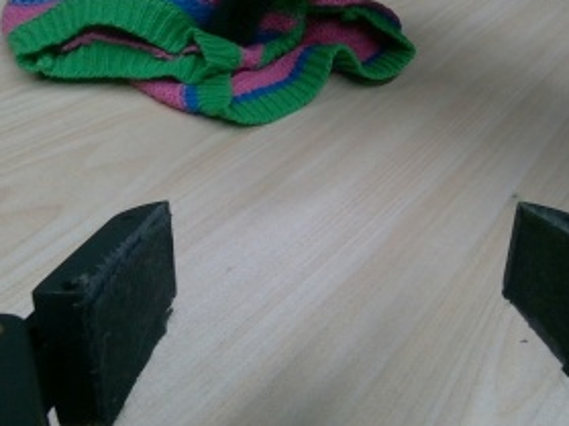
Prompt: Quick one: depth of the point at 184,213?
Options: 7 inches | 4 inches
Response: 7 inches

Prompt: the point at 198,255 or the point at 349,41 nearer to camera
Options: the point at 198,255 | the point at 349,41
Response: the point at 198,255

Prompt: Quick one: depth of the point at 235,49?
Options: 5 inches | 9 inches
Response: 9 inches

